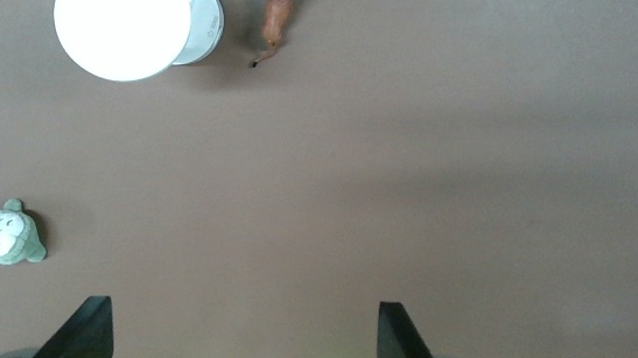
Question: up or down, end-effector frame, gripper line to the white round lid-like disc at pixel (121, 12), how far
Answer: Up 166mm

Question: please estimate depth for the white round lid-like disc at pixel (121, 12)
Answer: About 388mm

Question: Horizontally speaking, is the white round lid-like disc at pixel (121, 12) right of the tool tip? Reply YES or NO.
Answer: NO

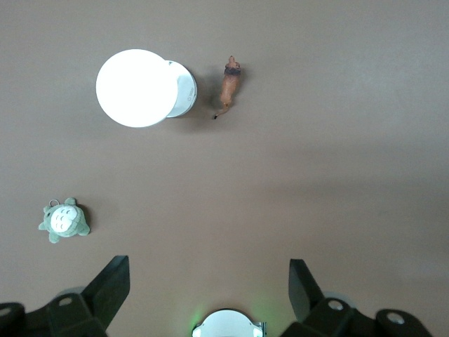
Question: up or down, end-effector frame, gripper line to the white round lid-like disc at pixel (136, 82), how far
Answer: Up 170mm

Question: please estimate depth for the white round lid-like disc at pixel (136, 82)
Answer: About 390mm

Question: Horizontally speaking, is the white round lid-like disc at pixel (136, 82) right of the tool tip? Reply YES or NO.
Answer: NO

